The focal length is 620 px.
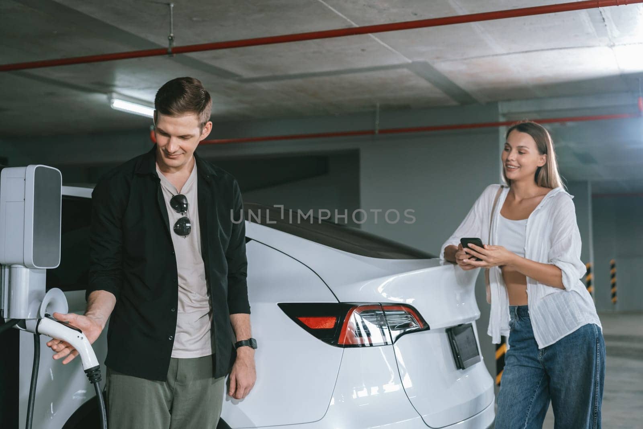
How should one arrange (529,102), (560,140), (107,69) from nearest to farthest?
(107,69) < (529,102) < (560,140)

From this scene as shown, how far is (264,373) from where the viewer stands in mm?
1893

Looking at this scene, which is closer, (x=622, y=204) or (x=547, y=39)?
(x=547, y=39)

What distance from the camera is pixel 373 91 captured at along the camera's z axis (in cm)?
694

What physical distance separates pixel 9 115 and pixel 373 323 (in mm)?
8027

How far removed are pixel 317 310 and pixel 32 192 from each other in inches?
34.6

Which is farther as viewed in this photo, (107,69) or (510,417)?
(107,69)

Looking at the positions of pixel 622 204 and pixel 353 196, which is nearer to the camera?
pixel 353 196

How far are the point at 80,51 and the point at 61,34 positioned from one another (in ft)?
1.52

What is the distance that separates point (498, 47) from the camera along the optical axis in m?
5.20

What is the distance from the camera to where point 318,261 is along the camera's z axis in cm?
202

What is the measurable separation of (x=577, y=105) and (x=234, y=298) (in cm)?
640

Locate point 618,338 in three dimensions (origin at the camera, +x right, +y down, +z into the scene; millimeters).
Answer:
(5145, 2143, 10812)

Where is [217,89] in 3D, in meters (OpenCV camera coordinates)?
(-1.13, -1.37, 6.80)

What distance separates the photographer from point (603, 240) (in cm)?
1825

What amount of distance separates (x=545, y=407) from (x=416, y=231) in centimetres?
578

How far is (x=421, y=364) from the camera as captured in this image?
76.7 inches

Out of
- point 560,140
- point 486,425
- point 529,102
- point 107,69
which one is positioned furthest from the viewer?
point 560,140

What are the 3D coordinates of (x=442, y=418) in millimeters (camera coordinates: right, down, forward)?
(376, 634, 1942)

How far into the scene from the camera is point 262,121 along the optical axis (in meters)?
8.84

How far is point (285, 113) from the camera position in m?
8.33

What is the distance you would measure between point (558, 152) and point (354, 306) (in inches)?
397

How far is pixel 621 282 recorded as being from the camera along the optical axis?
710 inches
